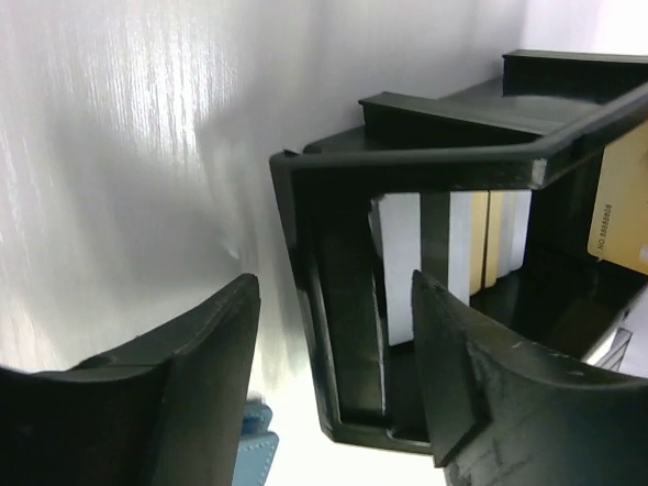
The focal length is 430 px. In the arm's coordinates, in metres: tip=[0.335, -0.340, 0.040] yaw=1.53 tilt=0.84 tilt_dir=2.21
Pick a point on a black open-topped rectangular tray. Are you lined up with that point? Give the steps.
Black open-topped rectangular tray: at (534, 129)
Going straight down, the gripper lands at: (333, 283)
Offset right in the image ~ 0.027 m
Offset up in the image ~ 0.056 m
Image right, in the arm's axes = (cos(yaw), sin(yaw)) = (cos(1.53), sin(1.53)) = (0.041, 0.999)
Image up, in the arm's axes = (-sin(yaw), cos(yaw)) = (-0.999, 0.041)
Move = offset right * image right + offset up * image up = 0.027 * (0.041, 0.999) + 0.056 * (-0.999, 0.041) = (-0.055, 0.029) m
New position = tip + move = (0.335, -0.340) + (-0.055, 0.029) = (0.280, -0.311) m
Distance to move = sqrt((-0.055)**2 + 0.029**2) = 0.062 m
Lined up (within 0.02 m)? 0.062 >= 0.02, so no
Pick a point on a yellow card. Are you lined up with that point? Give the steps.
Yellow card: at (634, 224)
Going straight down, the gripper lands at: (333, 283)
Offset right in the image ~ 0.138 m
Offset up in the image ~ 0.002 m
Image right, in the arm's axes = (cos(yaw), sin(yaw)) = (cos(1.53), sin(1.53)) = (0.041, 0.999)
Image up, in the arm's axes = (-sin(yaw), cos(yaw)) = (-0.999, 0.041)
Move = offset right * image right + offset up * image up = 0.138 * (0.041, 0.999) + 0.002 * (-0.999, 0.041) = (0.004, 0.138) m
New position = tip + move = (0.335, -0.340) + (0.004, 0.138) = (0.339, -0.202) m
Distance to move = sqrt(0.004**2 + 0.138**2) = 0.138 m
Lined up (within 0.02 m)? 0.138 >= 0.02, so no
